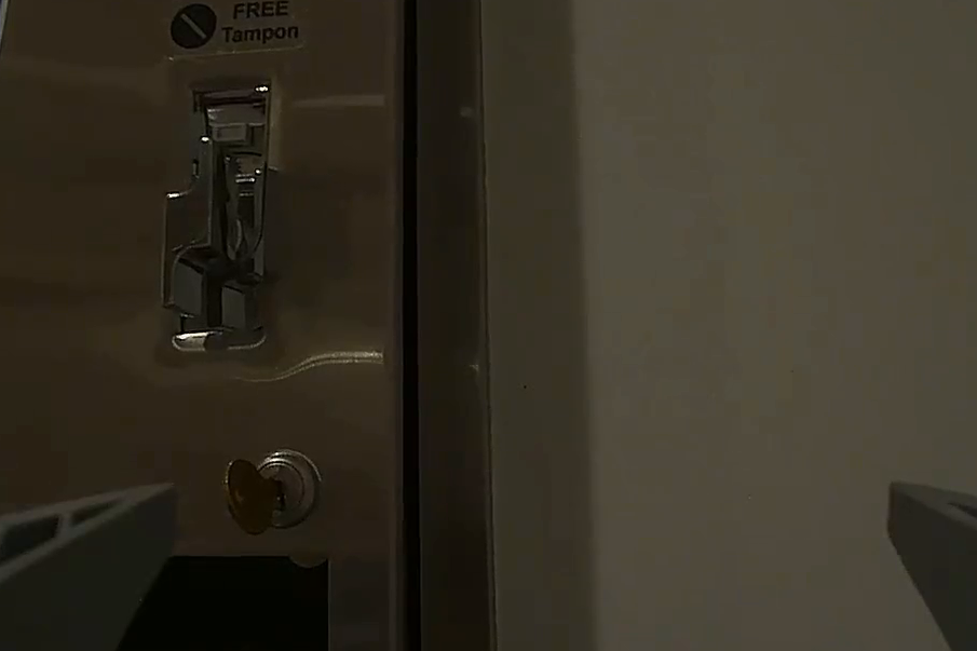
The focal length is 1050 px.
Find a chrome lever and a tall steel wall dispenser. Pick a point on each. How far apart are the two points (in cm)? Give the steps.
Chrome lever: pixel (211, 282), depth ≈ 32.1 cm
Tall steel wall dispenser: pixel (67, 133), depth ≈ 34.1 cm
Offset across the image ≈ 7.3 cm
Depth offset = 34.1 - 32.1 = 2.0 cm
Distance = √(offset across the image² + depth offset²) = √(7.3² + 2.0²) = 7.6 cm
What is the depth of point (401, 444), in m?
0.31
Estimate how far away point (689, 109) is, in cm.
38.2
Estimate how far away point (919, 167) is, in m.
0.37
